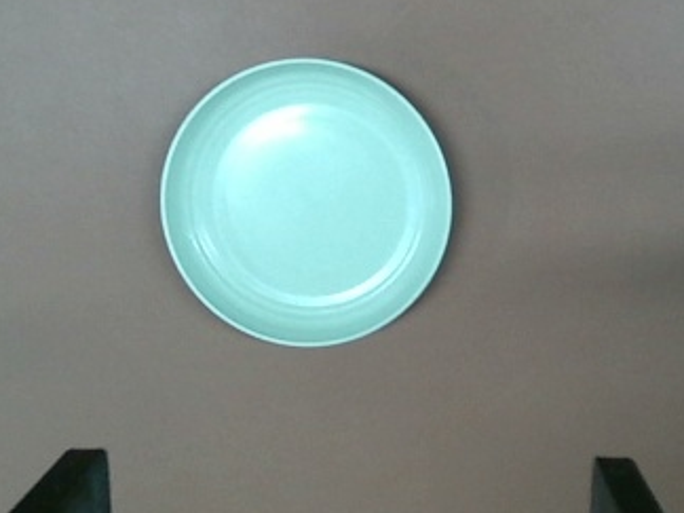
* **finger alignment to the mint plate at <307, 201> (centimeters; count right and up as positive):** -5.8, 1.6
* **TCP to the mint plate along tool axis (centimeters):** 41.7
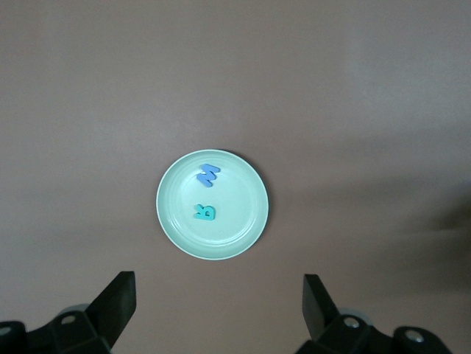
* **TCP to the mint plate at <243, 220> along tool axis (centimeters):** 35.2
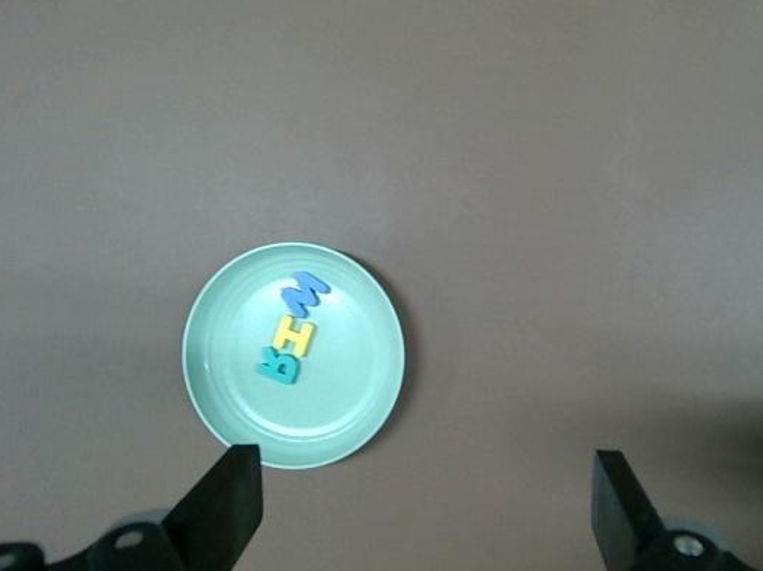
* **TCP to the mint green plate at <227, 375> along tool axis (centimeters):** 34.4
